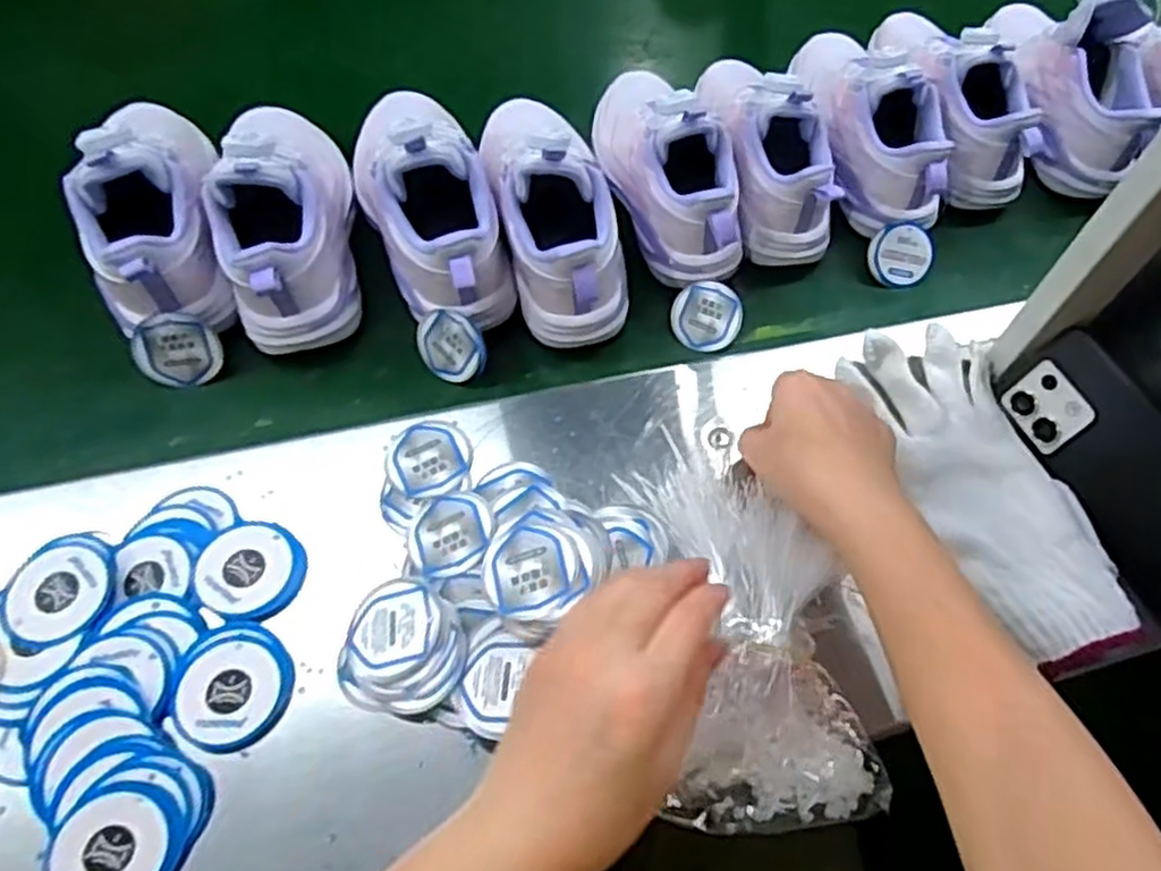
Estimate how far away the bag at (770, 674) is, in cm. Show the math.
Opposite edges: (698, 443), (748, 834)
Actual span parallel to the image plane: about 20.9 cm
Span in the image = sqrt((748 - 698)^2 + (834 - 443)^2) = 394 px
Focal length: about 810 px
Depth = focal length * actual span / span in the image = 810 * 20.9 / 394 = 43.0 cm
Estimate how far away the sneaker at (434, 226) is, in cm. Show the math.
Opposite edges: (382, 97), (488, 329)
Actual span parallel to the image plane: about 17.2 cm
Span in the image = sqrt((488 - 382)^2 + (329 - 97)^2) = 255 px
Depth = focal length * actual span / span in the image = 810 * 17.2 / 255 = 54.6 cm
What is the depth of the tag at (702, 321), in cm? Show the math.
Opposite edges: (669, 315), (743, 315)
Actual span parallel to the image plane: about 5.2 cm
Span in the image = 743 - 669 = 74 px
Depth = focal length * actual span / span in the image = 810 * 5.2 / 74 = 56.9 cm
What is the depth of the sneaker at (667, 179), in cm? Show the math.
Opposite edges: (628, 71), (726, 279)
Actual span parallel to the image plane: about 16.8 cm
Span in the image = sqrt((726 - 628)^2 + (279 - 71)^2) = 230 px
Depth = focal length * actual span / span in the image = 810 * 16.8 / 230 = 59.2 cm
